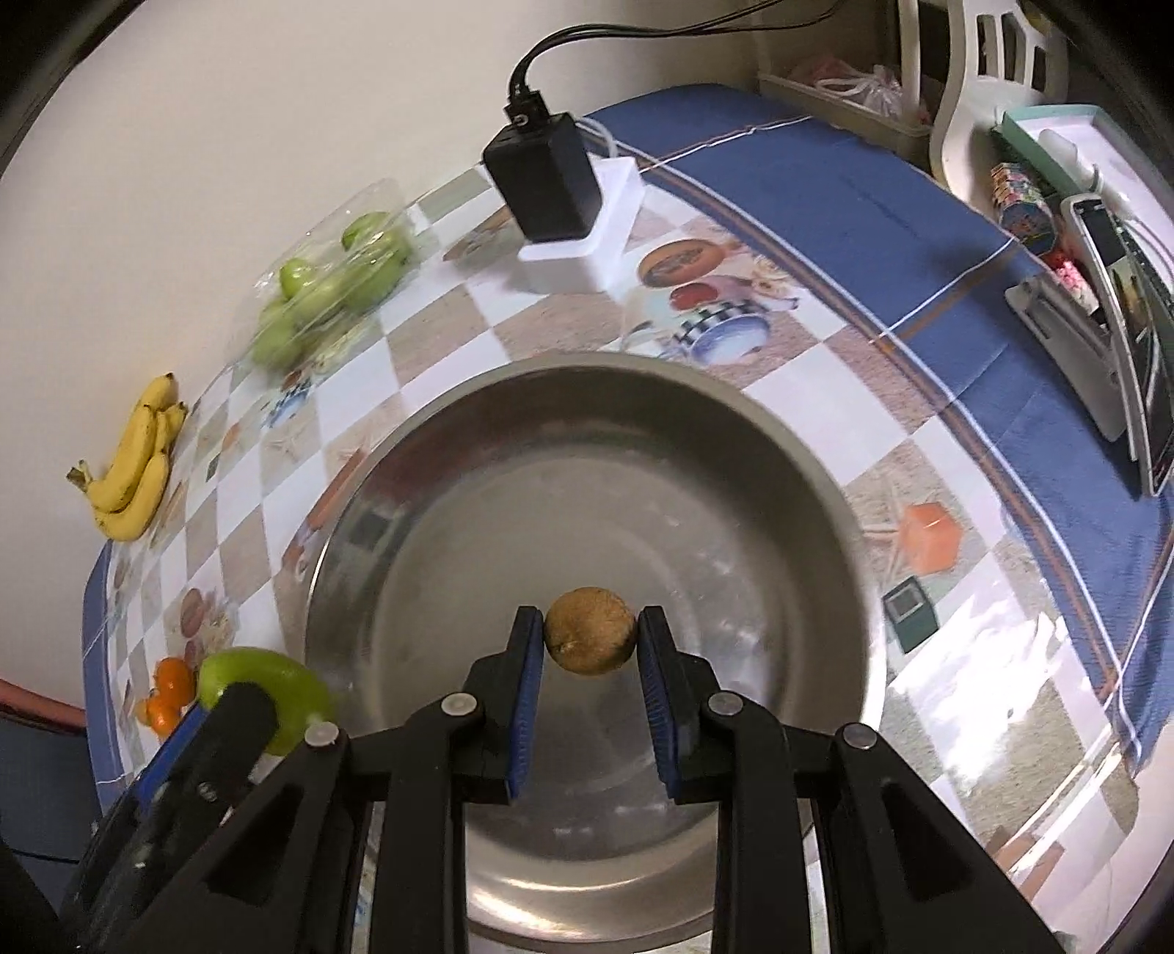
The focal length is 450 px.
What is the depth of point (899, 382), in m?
0.164
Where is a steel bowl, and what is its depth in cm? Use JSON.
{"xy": [637, 478], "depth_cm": 18.5}
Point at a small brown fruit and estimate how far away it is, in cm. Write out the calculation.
Pixel: (588, 621)
Endpoints: (589, 587), (589, 674)
Size in the image = 674 - 587 = 87 px
Physical size ≈ 2.4 cm
Depth = focal length · physical size / size in the image = 450 · 2.4 / 87 = 12.4 cm
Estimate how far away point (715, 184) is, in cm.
24.6
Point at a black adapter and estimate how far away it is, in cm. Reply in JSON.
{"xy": [540, 166], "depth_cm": 16.8}
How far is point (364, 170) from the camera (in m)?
0.307
